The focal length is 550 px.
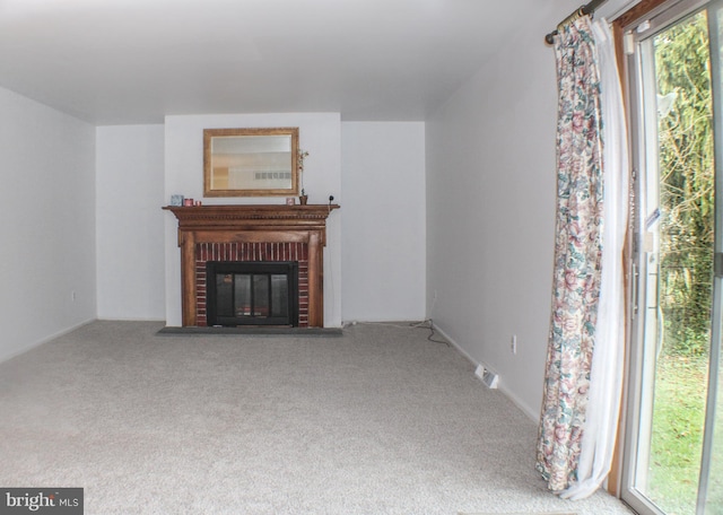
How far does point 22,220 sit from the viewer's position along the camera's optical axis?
475cm

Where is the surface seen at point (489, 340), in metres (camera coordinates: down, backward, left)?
(0.60, -3.95, -0.92)

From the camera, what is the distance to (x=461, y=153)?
4.66 m

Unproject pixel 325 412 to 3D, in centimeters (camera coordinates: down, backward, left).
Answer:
(91, -322, 21)

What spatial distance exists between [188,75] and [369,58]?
141 centimetres

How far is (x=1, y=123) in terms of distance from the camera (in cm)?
443

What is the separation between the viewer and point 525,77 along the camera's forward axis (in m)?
3.20

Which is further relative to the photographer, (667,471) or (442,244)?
(442,244)

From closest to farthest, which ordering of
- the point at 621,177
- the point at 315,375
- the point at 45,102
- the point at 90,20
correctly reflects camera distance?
the point at 621,177, the point at 90,20, the point at 315,375, the point at 45,102

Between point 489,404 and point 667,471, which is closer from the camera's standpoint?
point 667,471

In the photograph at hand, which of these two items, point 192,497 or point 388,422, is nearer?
point 192,497

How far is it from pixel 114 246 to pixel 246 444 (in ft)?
13.9

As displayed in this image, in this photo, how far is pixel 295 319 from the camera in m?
5.69

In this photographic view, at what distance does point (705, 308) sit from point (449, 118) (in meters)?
3.52

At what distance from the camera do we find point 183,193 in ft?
19.0

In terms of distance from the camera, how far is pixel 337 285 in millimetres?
5852

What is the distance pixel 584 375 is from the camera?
2176 millimetres

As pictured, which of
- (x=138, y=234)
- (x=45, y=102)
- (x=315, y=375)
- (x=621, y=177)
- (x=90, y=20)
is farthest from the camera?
(x=138, y=234)

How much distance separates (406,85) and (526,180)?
5.83ft

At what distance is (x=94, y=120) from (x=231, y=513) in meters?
5.01

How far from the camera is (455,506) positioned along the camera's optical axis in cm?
215

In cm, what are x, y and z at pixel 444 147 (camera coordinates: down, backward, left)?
(-105, -526, -79)

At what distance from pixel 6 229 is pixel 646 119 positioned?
15.5ft
